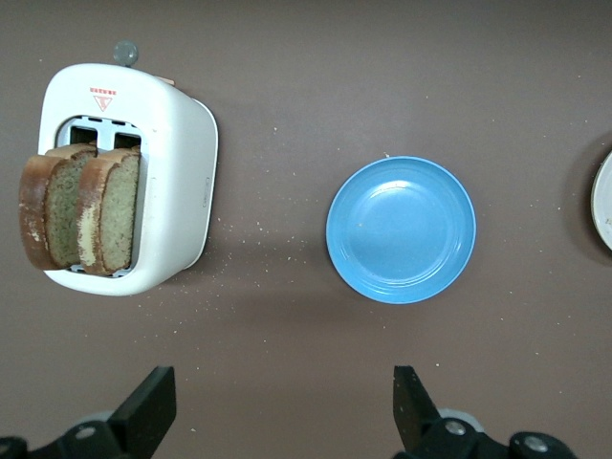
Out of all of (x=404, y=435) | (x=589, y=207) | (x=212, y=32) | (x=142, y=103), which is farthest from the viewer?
(x=589, y=207)

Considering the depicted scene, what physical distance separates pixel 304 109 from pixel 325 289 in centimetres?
24.9

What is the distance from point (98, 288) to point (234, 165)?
0.231 metres

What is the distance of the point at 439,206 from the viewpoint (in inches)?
19.76

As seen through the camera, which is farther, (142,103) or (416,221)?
(416,221)

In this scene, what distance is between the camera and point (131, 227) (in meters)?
0.353

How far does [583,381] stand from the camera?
55.0 cm

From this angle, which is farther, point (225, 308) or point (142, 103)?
point (225, 308)

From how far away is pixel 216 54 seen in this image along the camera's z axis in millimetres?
484

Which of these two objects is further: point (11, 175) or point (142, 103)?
point (11, 175)

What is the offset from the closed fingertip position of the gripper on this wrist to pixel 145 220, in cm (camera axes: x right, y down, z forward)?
(-14.4, -7.5, 18.5)

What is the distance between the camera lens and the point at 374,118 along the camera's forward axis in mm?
496

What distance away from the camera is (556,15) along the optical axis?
18.82 inches

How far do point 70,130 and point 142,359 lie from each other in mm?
346

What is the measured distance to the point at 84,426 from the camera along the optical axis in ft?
0.340

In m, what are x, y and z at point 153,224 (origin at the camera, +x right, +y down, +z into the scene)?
(-0.149, -0.009, 0.352)

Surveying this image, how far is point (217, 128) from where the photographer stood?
0.498 metres

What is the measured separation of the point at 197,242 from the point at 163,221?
0.374 ft

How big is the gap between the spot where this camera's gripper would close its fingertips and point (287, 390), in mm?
424

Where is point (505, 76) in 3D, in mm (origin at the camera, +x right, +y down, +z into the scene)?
(261, -208, 489)

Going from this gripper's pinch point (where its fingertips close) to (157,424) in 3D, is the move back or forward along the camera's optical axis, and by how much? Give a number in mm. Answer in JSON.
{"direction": "back", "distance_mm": 31}

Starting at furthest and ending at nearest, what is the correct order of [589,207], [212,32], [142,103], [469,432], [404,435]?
[589,207] > [212,32] > [142,103] > [404,435] > [469,432]

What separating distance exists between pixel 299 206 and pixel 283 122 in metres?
0.114

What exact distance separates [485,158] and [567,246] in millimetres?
175

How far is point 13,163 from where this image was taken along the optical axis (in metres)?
0.505

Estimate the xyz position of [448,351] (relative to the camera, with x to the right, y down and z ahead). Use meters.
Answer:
(0.204, 0.173, 0.543)

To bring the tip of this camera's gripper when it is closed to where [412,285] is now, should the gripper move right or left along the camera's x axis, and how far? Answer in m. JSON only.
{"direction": "right", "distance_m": 0.154}
